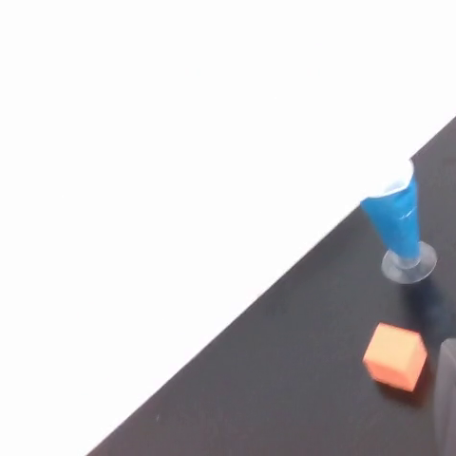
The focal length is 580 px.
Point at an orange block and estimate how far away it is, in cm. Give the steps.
Pixel: (395, 355)
Opposite edges: (369, 347), (422, 365)
Apparent size = √((422 - 369)² + (365 - 347)²) = 56 px
Physical size ≈ 4.9 cm
Distance = focal length × physical size / apparent size = 580 × 4.9 / 56 = 50.8 cm
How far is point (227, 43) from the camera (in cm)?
48.8
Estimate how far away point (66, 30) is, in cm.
40.7
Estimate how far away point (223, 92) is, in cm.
50.6
